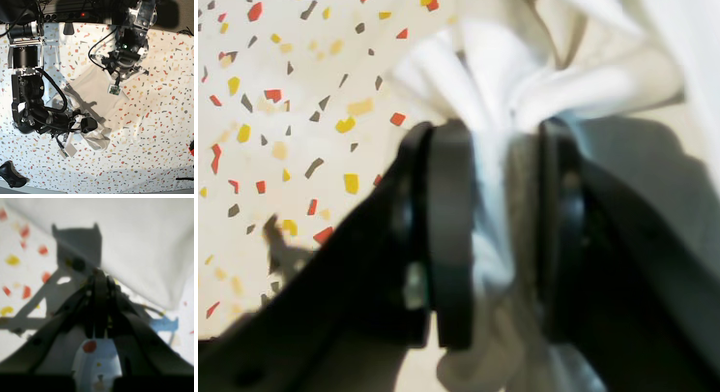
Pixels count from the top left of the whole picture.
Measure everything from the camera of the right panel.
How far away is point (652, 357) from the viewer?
6.8 centimetres

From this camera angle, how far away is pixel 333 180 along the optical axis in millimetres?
299

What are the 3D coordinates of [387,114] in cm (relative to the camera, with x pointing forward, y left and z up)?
(28.6, 3.7, 4.4)

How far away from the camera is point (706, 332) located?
60 mm

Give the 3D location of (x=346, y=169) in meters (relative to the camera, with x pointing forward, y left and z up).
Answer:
(0.296, 0.061, 0.015)

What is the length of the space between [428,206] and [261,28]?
30.8cm

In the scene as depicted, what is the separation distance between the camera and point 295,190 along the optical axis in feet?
1.032

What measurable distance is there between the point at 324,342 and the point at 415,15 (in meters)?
0.251

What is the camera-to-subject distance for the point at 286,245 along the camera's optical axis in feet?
1.023

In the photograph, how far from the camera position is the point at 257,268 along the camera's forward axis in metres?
0.321

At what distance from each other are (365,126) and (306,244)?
0.073 m

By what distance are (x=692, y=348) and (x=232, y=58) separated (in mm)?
367

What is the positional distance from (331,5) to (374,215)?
0.268 meters

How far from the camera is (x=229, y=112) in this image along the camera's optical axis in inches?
13.94

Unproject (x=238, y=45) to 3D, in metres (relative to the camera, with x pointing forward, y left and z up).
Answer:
(0.359, 0.146, 0.101)

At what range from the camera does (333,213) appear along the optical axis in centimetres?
29.6

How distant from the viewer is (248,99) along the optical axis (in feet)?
1.135
